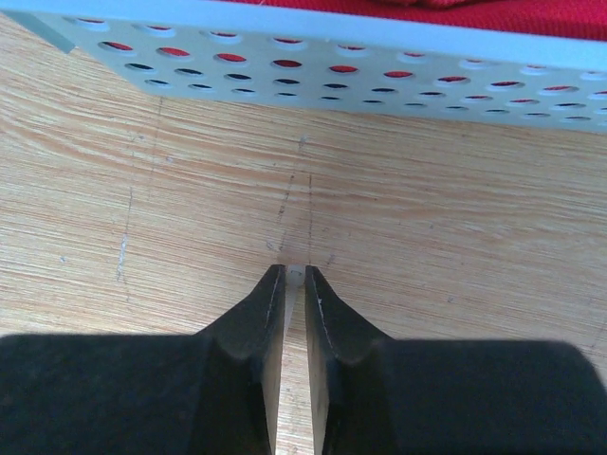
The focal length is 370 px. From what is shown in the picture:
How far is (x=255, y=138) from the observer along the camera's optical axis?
151 mm

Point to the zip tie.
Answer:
(295, 276)

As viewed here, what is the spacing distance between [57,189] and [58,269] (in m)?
0.033

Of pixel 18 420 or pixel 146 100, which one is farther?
pixel 146 100

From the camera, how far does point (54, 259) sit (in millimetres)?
149

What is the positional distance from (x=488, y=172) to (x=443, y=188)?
0.81 inches

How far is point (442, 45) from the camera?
0.244 feet

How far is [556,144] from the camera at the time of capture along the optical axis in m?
0.156

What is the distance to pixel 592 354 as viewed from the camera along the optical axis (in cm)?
16.1

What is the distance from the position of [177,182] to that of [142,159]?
0.017 meters

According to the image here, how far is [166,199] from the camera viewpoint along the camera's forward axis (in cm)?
15.0

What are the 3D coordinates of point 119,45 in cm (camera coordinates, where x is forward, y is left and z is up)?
(9.5, 4.8, 4.8)

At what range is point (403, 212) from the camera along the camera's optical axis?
15.5 cm

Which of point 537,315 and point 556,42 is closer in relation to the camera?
point 556,42

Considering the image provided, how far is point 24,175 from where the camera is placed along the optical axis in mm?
147

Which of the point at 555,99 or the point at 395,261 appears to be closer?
the point at 555,99

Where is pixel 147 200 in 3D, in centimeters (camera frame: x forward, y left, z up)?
(15.0, 6.4, 1.2)

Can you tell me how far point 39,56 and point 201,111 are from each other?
0.067 m
